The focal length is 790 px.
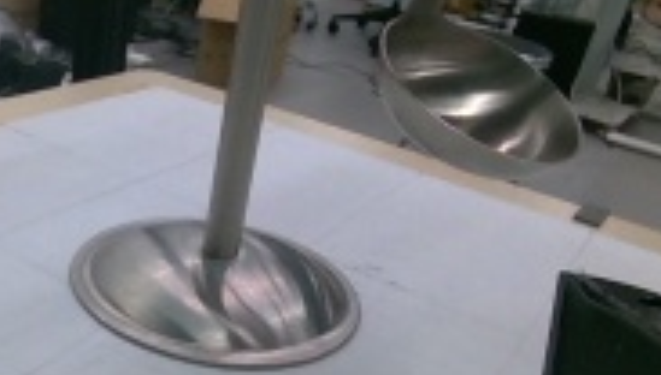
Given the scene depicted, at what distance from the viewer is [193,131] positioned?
2.035 ft

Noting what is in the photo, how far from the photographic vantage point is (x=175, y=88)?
749mm

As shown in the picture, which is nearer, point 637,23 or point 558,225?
point 558,225

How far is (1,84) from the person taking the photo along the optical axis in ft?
8.130

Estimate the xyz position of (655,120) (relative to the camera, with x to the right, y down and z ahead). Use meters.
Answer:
(1.304, -0.257, 3.596)

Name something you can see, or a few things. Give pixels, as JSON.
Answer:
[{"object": "steel bowl", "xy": [478, 91]}]

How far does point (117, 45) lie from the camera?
1854mm

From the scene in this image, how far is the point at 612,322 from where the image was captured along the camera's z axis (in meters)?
0.094

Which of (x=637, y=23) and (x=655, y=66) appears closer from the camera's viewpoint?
(x=655, y=66)

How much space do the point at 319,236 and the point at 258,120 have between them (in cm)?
13.6

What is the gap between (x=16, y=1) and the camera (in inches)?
123.93

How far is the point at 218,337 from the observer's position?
35.0 cm

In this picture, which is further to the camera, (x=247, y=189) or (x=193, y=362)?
(x=247, y=189)

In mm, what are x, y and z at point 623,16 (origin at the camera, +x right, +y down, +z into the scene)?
(1195, -704, 3702)

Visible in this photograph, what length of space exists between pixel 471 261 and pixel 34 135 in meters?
0.309

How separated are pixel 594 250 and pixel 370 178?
157 millimetres

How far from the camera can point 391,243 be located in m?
0.498

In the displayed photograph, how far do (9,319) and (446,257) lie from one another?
10.60 inches
